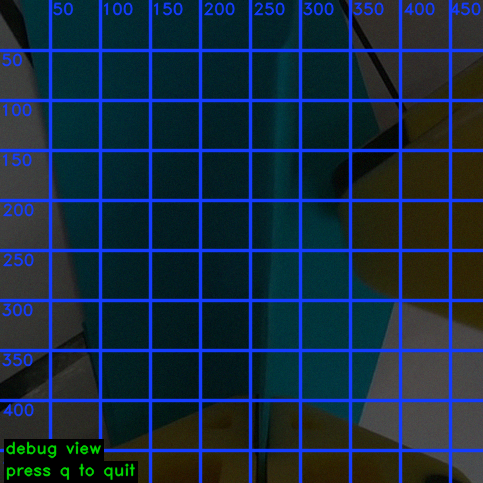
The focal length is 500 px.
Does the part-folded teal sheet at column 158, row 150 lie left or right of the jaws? Left
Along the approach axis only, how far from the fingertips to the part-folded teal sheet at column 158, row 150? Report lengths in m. 0.036m
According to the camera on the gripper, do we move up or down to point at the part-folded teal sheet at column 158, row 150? Up
